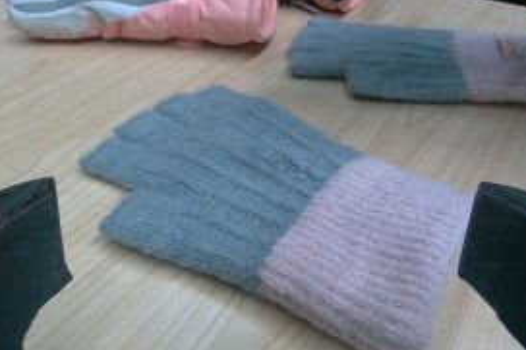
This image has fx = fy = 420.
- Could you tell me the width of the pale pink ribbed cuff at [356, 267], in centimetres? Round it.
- Roughly 5 cm.
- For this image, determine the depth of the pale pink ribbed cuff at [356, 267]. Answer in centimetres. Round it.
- It's 13 cm away.
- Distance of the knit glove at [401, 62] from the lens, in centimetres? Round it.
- I'd say 26 cm.
